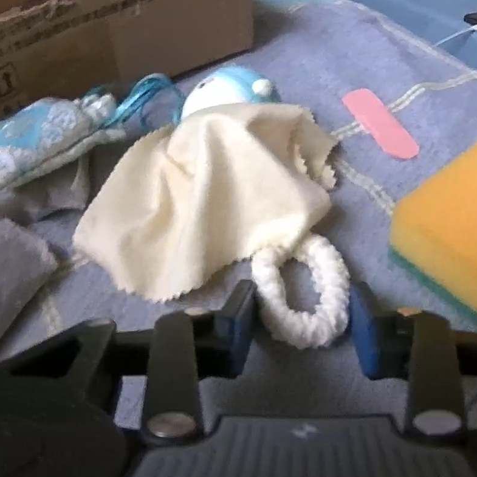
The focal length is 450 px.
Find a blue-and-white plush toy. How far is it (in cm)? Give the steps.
Location: (231, 86)
Opposite edges: (187, 96), (270, 80)
Span in the image = sqrt((270 - 187)^2 + (96 - 80)^2) = 85 px
Real span ≈ 3.9 cm
Depth = focal length * real span / span in the image = 450 * 3.9 / 85 = 20.6 cm
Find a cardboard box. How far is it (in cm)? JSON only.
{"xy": [67, 31], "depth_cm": 20.6}
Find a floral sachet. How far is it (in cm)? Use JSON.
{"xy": [36, 141], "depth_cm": 17.4}
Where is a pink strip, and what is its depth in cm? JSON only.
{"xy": [380, 123], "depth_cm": 24.9}
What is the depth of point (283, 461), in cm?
5.0
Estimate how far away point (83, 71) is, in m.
0.226
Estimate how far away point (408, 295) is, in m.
0.173
